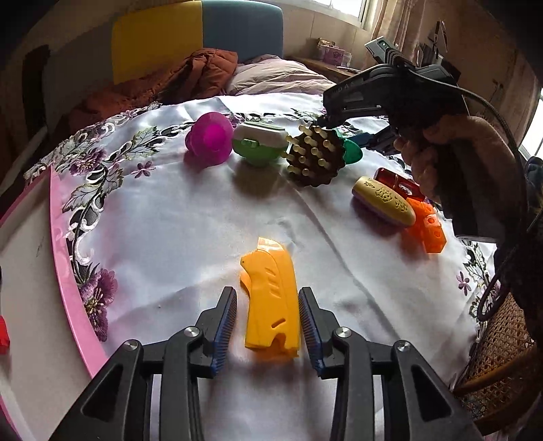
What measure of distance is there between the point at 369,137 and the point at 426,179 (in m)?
0.123

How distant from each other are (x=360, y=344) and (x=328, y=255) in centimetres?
9.5

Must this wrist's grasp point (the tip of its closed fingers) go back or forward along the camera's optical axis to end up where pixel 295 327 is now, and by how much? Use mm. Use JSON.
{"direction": "back", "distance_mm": 28}

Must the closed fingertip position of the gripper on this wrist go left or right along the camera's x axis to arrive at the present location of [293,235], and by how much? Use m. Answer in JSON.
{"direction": "right", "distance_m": 0.022}

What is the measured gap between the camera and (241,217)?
171 millimetres

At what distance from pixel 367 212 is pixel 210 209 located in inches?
6.02

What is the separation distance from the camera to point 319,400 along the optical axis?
0.095 m

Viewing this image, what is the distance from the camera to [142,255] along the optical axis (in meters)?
0.138

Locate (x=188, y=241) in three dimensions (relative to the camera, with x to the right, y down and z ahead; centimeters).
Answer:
(-6.0, 0.3, 15.1)

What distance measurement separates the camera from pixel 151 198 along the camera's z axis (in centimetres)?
17.1

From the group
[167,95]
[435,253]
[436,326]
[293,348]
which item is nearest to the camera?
[293,348]

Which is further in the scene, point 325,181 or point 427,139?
point 325,181

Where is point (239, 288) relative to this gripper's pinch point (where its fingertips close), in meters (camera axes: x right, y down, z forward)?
(-0.018, -0.001, 0.004)

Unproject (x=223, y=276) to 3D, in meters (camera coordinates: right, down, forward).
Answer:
(-0.029, 0.027, 0.138)

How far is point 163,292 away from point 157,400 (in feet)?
0.240

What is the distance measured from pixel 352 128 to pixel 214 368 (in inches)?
15.91

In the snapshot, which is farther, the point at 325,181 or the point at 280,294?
the point at 325,181

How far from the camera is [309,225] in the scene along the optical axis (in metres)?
0.174

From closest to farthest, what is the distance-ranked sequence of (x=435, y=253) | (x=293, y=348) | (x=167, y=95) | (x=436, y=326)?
(x=293, y=348) < (x=436, y=326) < (x=435, y=253) < (x=167, y=95)

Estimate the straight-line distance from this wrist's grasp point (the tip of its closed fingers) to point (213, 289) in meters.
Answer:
0.035

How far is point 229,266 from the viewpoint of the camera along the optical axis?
0.143m

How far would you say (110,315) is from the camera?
10.9 centimetres

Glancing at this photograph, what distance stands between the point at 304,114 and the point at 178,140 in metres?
0.225

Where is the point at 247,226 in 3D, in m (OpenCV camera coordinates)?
(-0.016, -0.009, 0.166)

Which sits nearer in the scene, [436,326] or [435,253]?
[436,326]

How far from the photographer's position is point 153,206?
16.6cm

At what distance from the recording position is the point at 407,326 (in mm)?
126
